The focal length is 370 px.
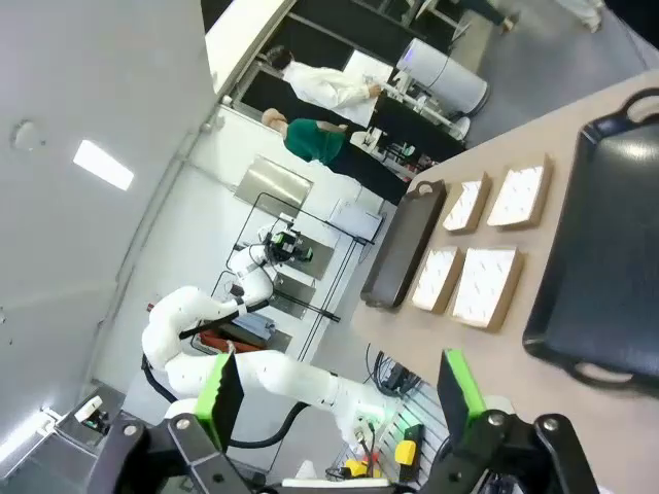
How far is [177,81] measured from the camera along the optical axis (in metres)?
2.902

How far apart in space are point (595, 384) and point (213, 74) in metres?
4.523

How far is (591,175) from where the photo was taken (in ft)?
1.532

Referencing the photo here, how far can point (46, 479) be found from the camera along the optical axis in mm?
2302

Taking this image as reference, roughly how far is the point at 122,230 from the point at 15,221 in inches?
67.72

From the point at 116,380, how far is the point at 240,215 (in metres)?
2.543

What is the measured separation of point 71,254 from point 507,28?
14.615 feet

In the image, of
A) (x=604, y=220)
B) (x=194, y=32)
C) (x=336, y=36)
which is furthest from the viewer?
(x=336, y=36)

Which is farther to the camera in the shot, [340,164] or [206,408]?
[340,164]

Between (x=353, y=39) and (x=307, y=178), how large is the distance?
2.028 m

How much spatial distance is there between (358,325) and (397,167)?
2.391m

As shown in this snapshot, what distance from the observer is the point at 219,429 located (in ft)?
0.347

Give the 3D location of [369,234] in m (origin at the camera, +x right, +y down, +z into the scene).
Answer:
(0.419, -0.261, 4.522)

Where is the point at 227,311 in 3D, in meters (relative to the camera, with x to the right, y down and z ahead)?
(-0.344, 0.178, 1.154)

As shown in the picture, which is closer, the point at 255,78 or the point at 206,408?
the point at 206,408

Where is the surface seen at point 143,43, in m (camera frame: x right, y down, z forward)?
(-1.305, -1.449, 2.031)

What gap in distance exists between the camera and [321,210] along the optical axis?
454.3 centimetres

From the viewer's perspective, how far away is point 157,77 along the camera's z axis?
98.36 inches

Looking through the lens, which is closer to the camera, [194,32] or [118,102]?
[118,102]

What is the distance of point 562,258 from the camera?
457mm

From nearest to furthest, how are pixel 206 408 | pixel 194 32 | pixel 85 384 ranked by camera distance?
pixel 206 408, pixel 194 32, pixel 85 384

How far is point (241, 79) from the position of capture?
4399 mm

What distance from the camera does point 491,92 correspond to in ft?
9.411
